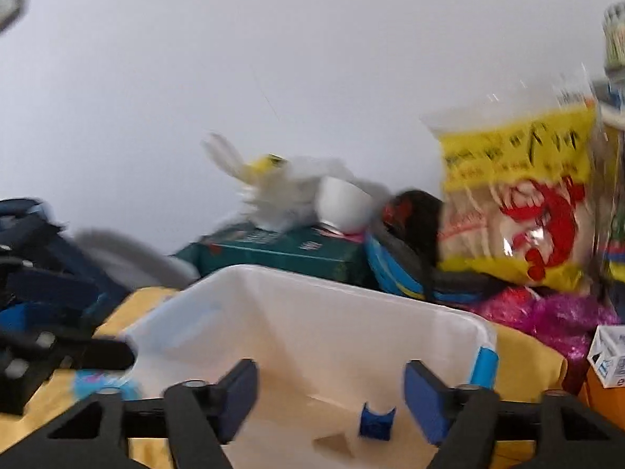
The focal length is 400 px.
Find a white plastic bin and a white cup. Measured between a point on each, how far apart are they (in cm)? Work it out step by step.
White plastic bin: at (316, 312), depth ≈ 38.3 cm
White cup: at (345, 206), depth ≈ 60.7 cm
Offset in the image plane ≈ 14.7 cm
Depth offset = 60.7 - 38.3 = 22.4 cm
Total distance = sqrt(offset in the image plane^2 + depth offset^2) = sqrt(14.7^2 + 22.4^2) = 26.8 cm
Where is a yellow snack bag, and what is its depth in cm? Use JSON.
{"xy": [522, 206], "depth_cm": 43.7}
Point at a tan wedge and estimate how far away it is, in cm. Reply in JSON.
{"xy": [335, 447], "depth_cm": 35.7}
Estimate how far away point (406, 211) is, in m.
0.585
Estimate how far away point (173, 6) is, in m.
0.650
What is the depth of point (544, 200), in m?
0.417
